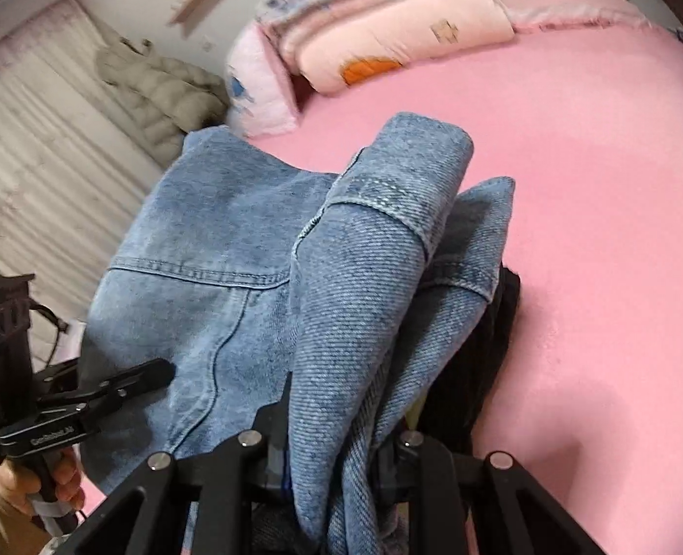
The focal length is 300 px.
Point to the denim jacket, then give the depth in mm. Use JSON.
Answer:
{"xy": [230, 268], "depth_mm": 180}

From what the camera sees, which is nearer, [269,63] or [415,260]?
[415,260]

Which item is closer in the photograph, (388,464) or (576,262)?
(388,464)

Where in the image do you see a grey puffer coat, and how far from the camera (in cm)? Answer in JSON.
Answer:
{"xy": [161, 92], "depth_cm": 103.3}

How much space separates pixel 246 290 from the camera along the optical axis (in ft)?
0.577

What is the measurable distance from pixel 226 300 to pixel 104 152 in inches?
68.90

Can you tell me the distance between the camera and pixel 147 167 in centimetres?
141.2

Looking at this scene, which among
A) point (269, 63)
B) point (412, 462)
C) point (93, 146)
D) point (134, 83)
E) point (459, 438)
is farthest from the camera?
point (93, 146)

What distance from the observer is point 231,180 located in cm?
20.2

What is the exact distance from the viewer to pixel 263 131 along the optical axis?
0.903 m

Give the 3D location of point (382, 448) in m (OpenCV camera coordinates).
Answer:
(0.013, 0.051, 0.079)

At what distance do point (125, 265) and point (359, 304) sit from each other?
16.2 centimetres

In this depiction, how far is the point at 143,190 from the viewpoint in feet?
4.643

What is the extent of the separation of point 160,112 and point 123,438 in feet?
4.979

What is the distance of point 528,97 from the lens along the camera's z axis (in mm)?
356

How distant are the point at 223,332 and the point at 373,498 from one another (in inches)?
5.24

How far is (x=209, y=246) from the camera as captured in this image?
0.601 feet

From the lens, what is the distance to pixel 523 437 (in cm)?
15.6

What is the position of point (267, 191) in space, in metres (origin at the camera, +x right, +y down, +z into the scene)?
(-0.051, -0.061, 0.203)
